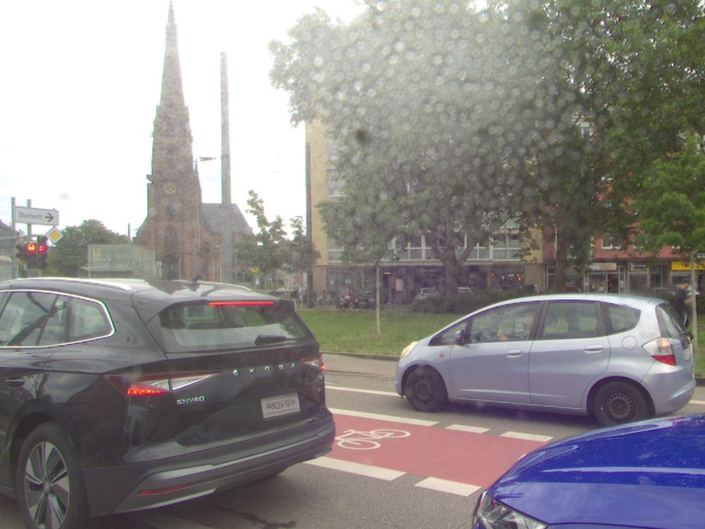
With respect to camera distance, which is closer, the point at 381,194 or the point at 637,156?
the point at 381,194

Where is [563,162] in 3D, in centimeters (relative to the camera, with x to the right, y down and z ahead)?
(1080, -502, 2956)

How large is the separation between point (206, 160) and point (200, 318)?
69.2 ft

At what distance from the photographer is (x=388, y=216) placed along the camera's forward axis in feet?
59.7

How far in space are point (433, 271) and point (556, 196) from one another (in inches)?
807

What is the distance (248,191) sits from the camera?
2947 centimetres

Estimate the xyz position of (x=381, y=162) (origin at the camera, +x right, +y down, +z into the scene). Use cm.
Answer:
(95, -309, 1902)

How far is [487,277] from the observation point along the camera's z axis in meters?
50.1

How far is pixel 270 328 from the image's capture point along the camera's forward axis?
4541 mm

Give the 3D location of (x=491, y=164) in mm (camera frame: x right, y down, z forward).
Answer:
(6626, -4565, 27906)

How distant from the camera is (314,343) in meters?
4.37

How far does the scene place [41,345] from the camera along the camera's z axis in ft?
13.6

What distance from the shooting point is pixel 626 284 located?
48672 mm

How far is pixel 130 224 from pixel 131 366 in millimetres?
75404

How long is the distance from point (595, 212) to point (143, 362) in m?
30.6

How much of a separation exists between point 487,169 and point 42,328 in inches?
911

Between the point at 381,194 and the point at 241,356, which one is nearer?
the point at 241,356

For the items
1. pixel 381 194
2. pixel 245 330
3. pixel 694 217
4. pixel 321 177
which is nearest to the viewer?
pixel 245 330

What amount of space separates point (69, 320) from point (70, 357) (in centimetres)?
41

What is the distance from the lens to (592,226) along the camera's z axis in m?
32.3

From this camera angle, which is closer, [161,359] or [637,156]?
[161,359]

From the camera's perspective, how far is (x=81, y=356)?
12.1ft

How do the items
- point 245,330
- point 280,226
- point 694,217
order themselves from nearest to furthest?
point 245,330 → point 694,217 → point 280,226
